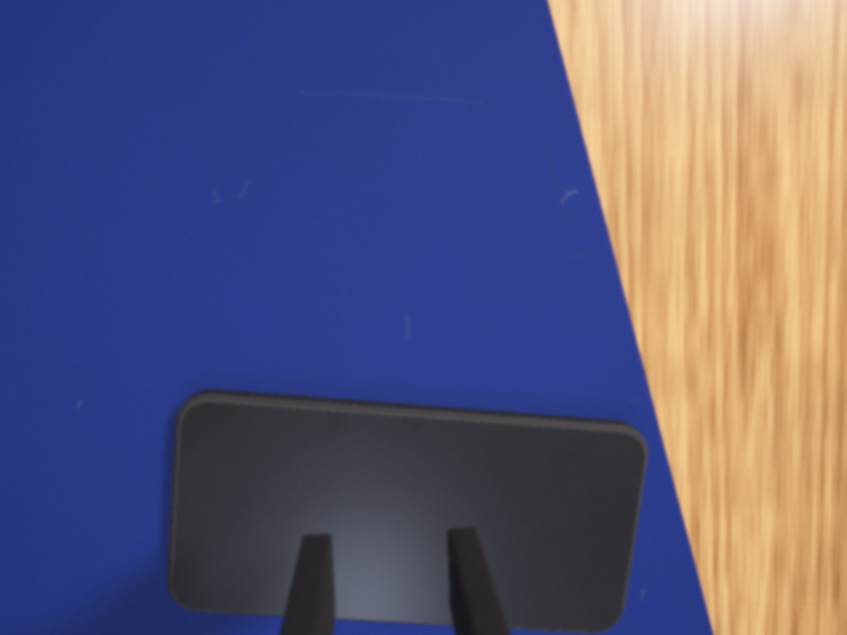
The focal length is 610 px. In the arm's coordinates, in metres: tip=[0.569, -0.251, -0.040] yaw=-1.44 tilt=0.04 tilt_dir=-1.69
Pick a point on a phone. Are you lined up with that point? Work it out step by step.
Phone: at (402, 506)
Where the gripper would land: (379, 465)
Offset right in the picture ≈ 0.007 m
Offset up in the picture ≈ -0.014 m
Picture right, in the arm's axes = (cos(yaw), sin(yaw)) = (cos(-1.44), sin(-1.44)) = (0.130, -0.991)
Picture up, in the arm's axes = (-sin(yaw), cos(yaw)) = (0.991, 0.130)
Move = offset right × picture right + offset up × picture up = 0.007 × (0.130, -0.991) + (-0.014) × (0.991, 0.130) = (-0.013, -0.009) m
Target = tip + move = (0.569, -0.251) + (-0.013, -0.009) = (0.556, -0.260) m
Distance to move = √((-0.013)² + (-0.009)²) = 0.016 m
Lined up (within 0.02 m)? 0.016 < 0.02, so yes
